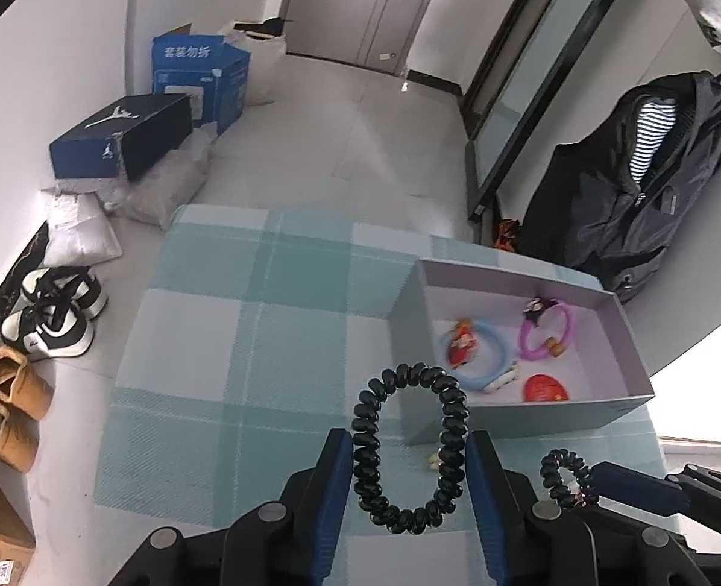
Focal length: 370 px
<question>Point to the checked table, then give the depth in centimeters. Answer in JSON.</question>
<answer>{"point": [214, 362], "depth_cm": 21.4}</answer>
